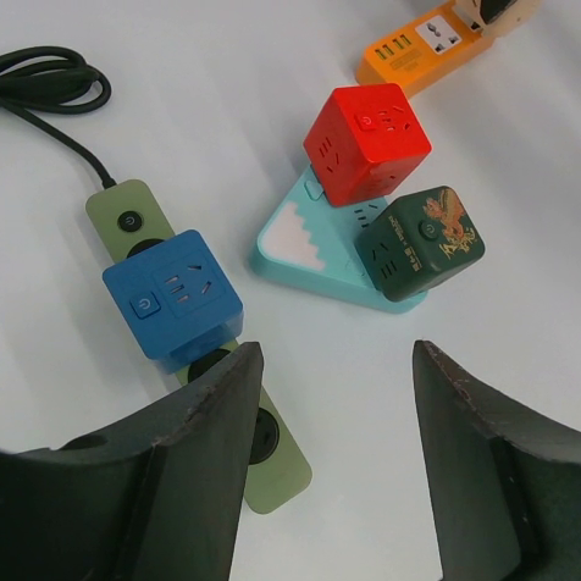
Edge to edge, the red cube at (365, 143) spans 3.2 inches.
Comparing the red cube at (365, 143) and the orange power strip, the smaller distance from the camera belongs to the red cube.
The camera is separated from the green cube at (422, 241) by 11.8 inches.
